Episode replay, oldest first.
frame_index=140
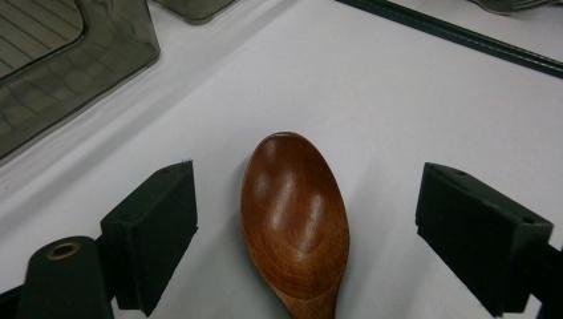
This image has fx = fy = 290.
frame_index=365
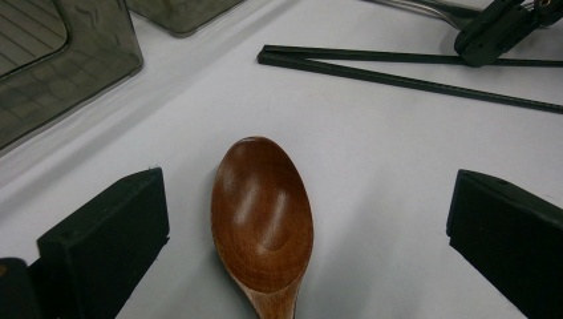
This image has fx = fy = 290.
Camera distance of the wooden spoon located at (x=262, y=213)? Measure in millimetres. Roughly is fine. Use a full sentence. Measured from the camera, the wooden spoon located at (x=262, y=213) is 124 millimetres away.
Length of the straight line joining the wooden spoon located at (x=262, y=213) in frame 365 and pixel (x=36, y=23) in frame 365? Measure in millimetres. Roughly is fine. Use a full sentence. The distance from the wooden spoon located at (x=262, y=213) in frame 365 to pixel (x=36, y=23) in frame 365 is 192 millimetres.
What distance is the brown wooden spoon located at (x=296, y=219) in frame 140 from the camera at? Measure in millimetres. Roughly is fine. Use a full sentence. The distance from the camera to the brown wooden spoon located at (x=296, y=219) in frame 140 is 117 millimetres.
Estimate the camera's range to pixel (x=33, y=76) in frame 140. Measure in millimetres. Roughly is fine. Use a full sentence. From the lens, pixel (x=33, y=76) in frame 140 is about 118 millimetres away.
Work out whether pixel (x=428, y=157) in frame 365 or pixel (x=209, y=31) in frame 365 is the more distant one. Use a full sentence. Of the two, pixel (x=428, y=157) in frame 365 and pixel (x=209, y=31) in frame 365, the farther is pixel (x=209, y=31) in frame 365.
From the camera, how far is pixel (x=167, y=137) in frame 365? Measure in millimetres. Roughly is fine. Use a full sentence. As far as I can tell, pixel (x=167, y=137) in frame 365 is 152 millimetres from the camera.
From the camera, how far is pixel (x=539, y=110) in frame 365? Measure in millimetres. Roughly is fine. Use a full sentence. Pixel (x=539, y=110) in frame 365 has a depth from the camera of 193 millimetres.
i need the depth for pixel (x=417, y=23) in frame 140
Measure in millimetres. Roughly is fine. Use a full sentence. The depth of pixel (x=417, y=23) in frame 140 is 204 millimetres.
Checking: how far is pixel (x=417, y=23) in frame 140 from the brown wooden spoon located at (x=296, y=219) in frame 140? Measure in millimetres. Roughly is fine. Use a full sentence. The 3D distance between pixel (x=417, y=23) in frame 140 and the brown wooden spoon located at (x=296, y=219) in frame 140 comes to 176 millimetres.
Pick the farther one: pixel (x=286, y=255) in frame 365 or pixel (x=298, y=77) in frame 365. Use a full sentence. Comparing pixel (x=298, y=77) in frame 365 and pixel (x=286, y=255) in frame 365, the more distant object is pixel (x=298, y=77) in frame 365.
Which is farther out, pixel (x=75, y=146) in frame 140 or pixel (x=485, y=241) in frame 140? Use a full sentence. Of pixel (x=75, y=146) in frame 140 and pixel (x=485, y=241) in frame 140, the one farther from the camera is pixel (x=75, y=146) in frame 140.
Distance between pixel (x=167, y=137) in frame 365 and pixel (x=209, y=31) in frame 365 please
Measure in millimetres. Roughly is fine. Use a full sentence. The actual distance between pixel (x=167, y=137) in frame 365 and pixel (x=209, y=31) in frame 365 is close to 97 millimetres.
